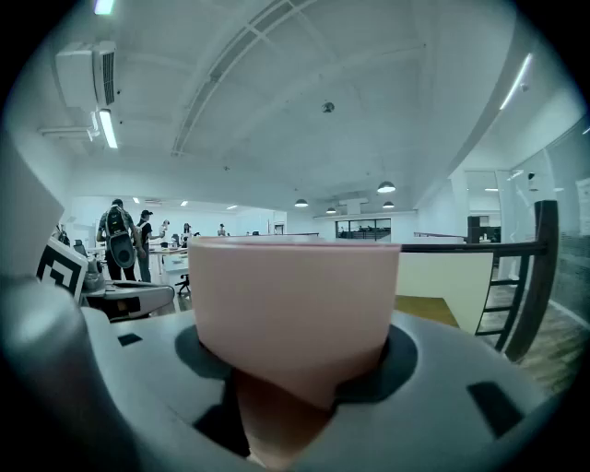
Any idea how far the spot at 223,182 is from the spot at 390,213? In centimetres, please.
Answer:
691.4 centimetres or so.
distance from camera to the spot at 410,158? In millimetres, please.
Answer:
About 3296 millimetres from the camera.
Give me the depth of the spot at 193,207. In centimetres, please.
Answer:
About 603.0 centimetres.
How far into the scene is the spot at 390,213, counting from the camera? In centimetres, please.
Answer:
553.2 centimetres.
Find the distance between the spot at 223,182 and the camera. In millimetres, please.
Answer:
Its depth is about 4376 millimetres.
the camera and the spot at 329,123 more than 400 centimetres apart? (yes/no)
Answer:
no
